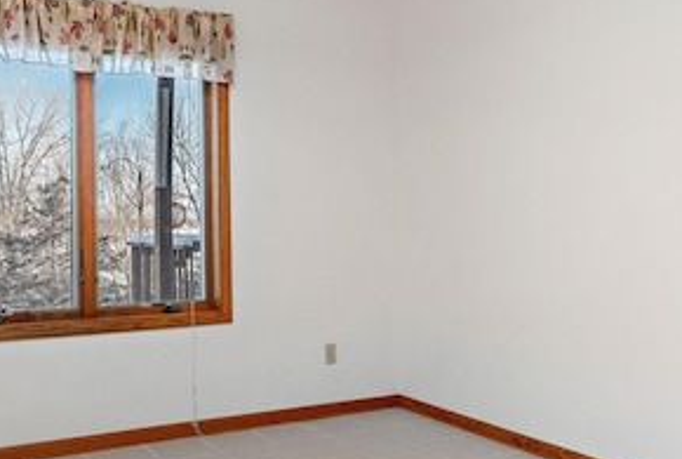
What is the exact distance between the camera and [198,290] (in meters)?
4.00

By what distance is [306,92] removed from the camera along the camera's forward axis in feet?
14.1

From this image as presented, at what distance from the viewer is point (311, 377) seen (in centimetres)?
430

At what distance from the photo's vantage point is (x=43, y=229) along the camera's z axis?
352 centimetres

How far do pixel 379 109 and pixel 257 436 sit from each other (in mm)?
2047

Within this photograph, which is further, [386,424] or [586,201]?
[386,424]

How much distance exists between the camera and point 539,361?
375 centimetres

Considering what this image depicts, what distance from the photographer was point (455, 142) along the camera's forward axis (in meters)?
4.24

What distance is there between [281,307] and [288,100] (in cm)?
116

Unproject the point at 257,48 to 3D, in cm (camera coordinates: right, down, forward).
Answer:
(-47, -100, 410)

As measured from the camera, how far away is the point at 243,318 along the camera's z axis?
4047 millimetres

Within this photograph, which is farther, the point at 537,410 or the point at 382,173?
the point at 382,173

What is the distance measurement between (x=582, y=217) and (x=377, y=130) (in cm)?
144

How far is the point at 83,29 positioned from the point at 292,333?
1.97m

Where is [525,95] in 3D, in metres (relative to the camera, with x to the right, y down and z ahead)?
(0.89, -0.66, 3.85)

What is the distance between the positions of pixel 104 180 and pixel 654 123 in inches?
98.7

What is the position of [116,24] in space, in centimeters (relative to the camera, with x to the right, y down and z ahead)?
(-110, -100, 354)

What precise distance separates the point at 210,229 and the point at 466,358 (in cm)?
155

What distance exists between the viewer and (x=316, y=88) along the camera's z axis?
14.2 ft

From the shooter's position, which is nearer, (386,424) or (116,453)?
(116,453)

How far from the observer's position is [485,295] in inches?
160
